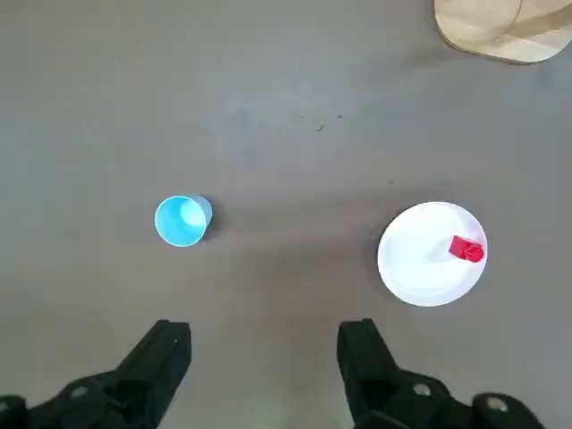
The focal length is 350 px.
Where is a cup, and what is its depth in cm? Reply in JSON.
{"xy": [183, 220], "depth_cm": 56.5}
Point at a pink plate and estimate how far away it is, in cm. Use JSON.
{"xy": [421, 258], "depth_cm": 58.4}
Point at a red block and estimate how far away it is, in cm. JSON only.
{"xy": [466, 250], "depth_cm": 56.9}
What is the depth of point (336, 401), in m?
0.658
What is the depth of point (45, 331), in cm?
63.6
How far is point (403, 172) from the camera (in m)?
0.566
